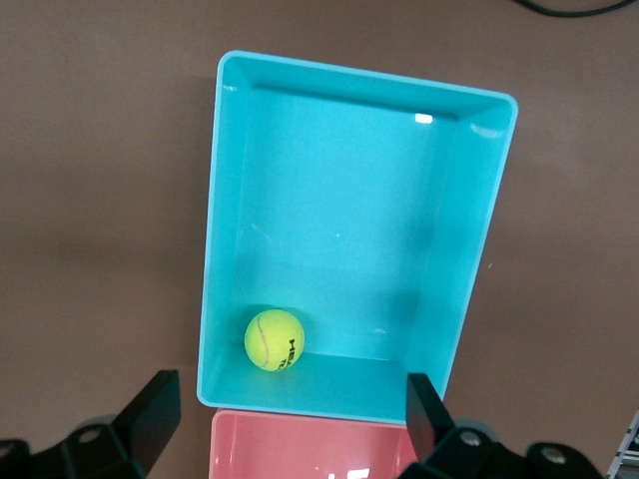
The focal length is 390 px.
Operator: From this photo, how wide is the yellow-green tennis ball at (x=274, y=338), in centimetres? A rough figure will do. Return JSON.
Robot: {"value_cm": 6}
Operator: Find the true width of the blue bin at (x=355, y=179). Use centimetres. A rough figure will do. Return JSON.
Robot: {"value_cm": 24}
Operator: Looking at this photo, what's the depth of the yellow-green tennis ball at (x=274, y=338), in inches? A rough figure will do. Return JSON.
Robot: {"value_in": 16}
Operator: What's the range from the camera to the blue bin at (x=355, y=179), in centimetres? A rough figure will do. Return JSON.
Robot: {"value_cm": 42}
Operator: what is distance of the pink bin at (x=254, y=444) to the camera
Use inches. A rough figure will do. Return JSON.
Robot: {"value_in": 20}
